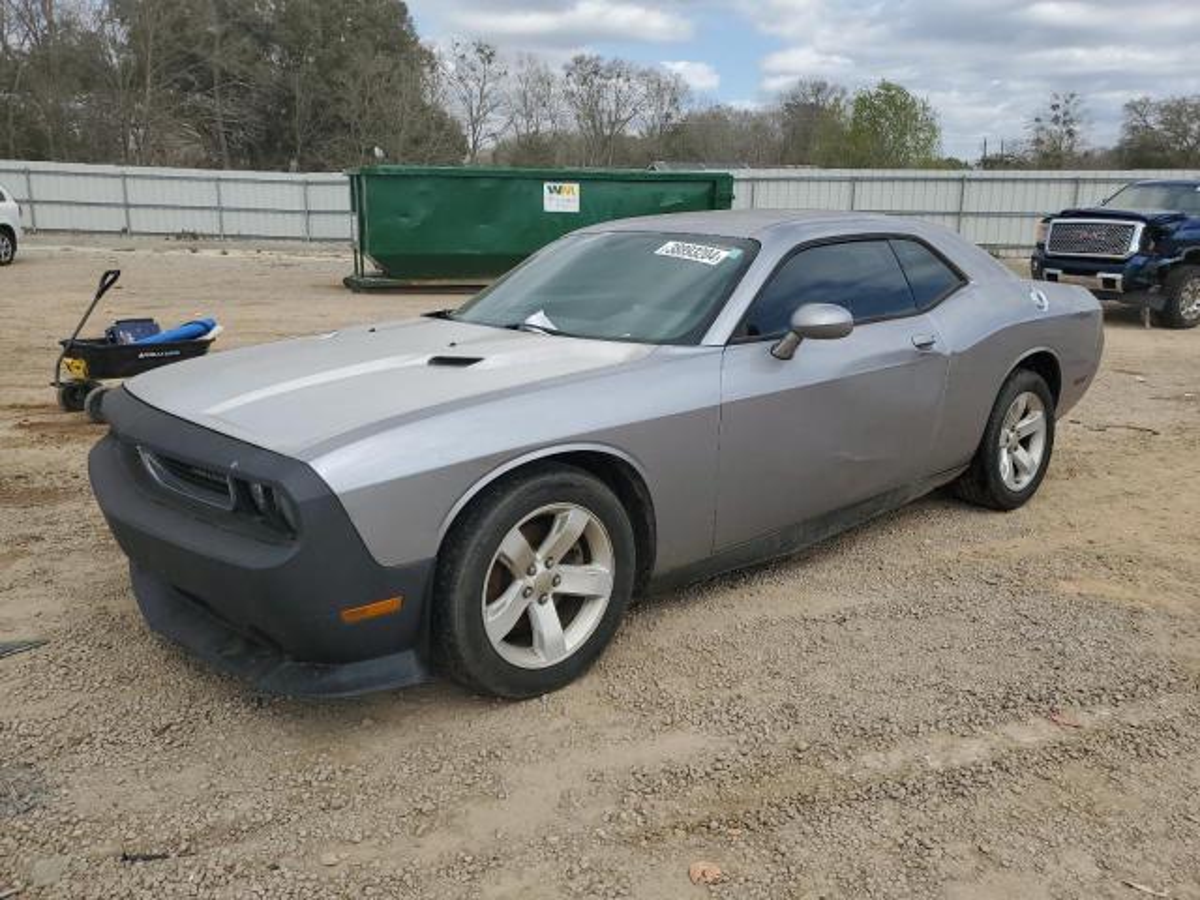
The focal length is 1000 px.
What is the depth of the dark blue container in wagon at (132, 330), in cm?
673.4
